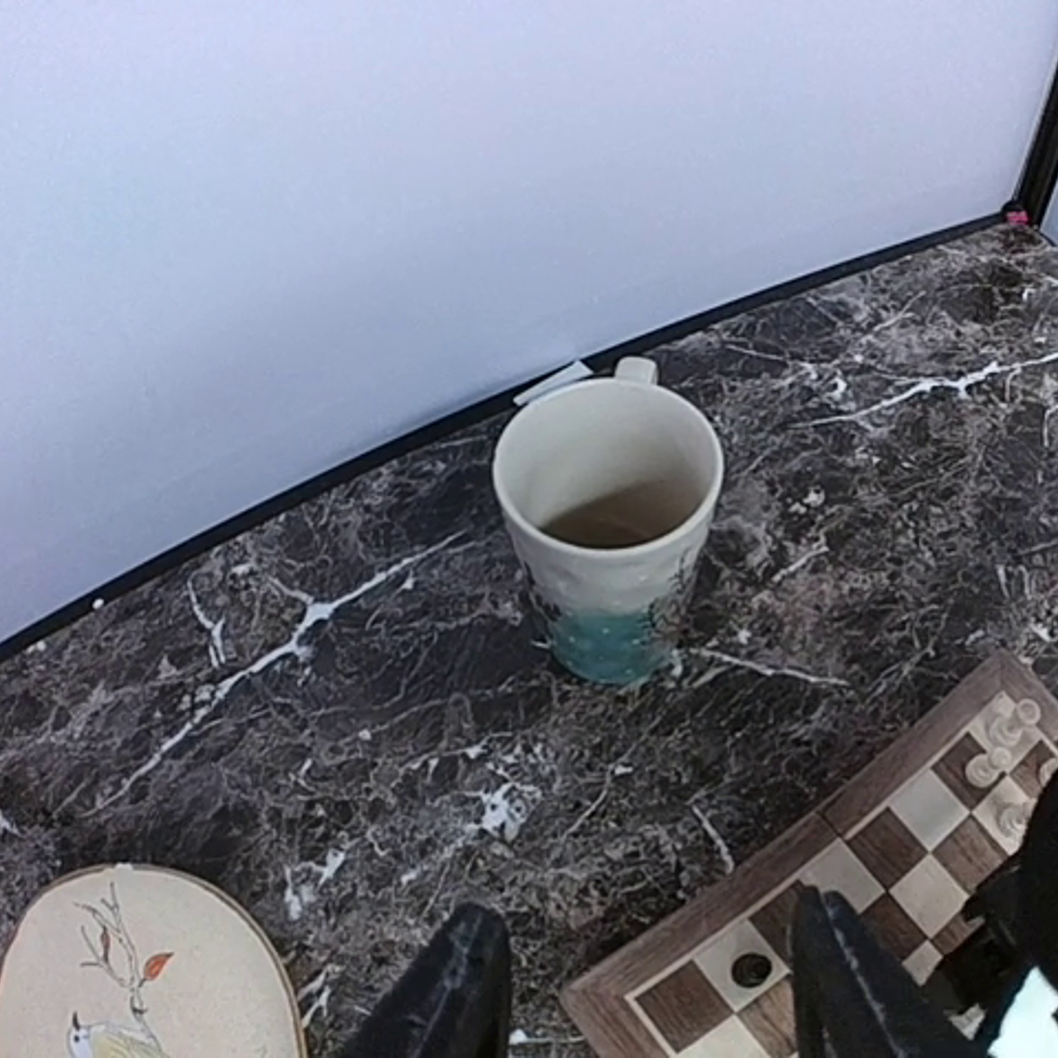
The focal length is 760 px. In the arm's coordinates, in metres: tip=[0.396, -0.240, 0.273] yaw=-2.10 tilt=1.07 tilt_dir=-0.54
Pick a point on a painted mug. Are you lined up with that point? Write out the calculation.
Painted mug: pixel (611, 463)
Spot straight below the gripper: (637, 998)
Error right in the image ≈ -0.012 m
Error up in the image ≈ 0.228 m
Image right, in the arm's axes = (cos(yaw), sin(yaw)) = (cos(-2.10), sin(-2.10)) = (-0.505, -0.863)
Image up, in the arm's axes = (-sin(yaw), cos(yaw)) = (0.863, -0.505)
Move = error right × image right + error up × image up = -0.012 × (-0.505, -0.863) + 0.228 × (0.863, -0.505) = (0.203, -0.105) m
Goal = tip + move = (0.396, -0.240) + (0.203, -0.105) = (0.599, -0.345) m
Distance to move = √(0.203² + (-0.105)²) = 0.229 m
Lined up (within 0.02 m)? 0.229 ≥ 0.02, so no
